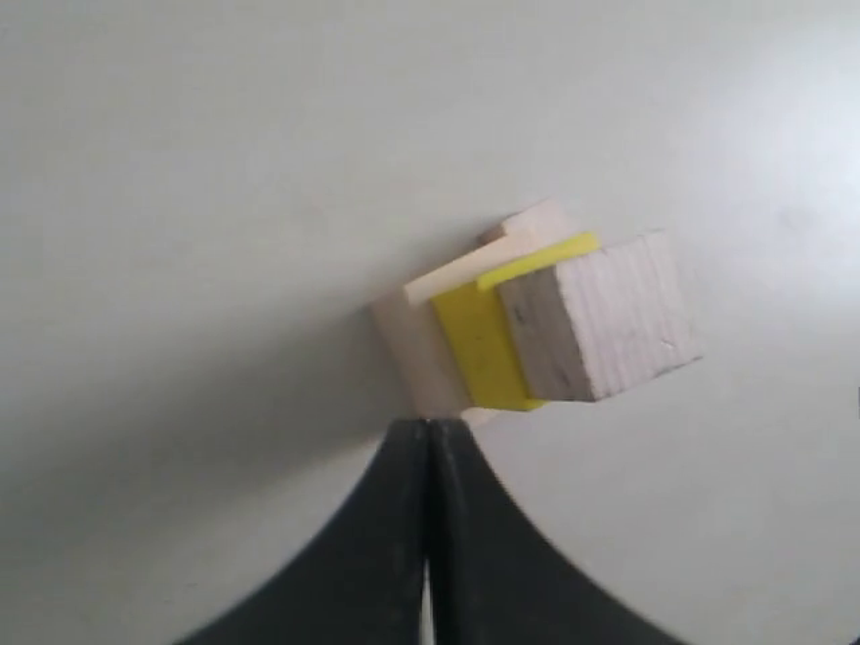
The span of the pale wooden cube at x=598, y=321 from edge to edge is 0.064 m.
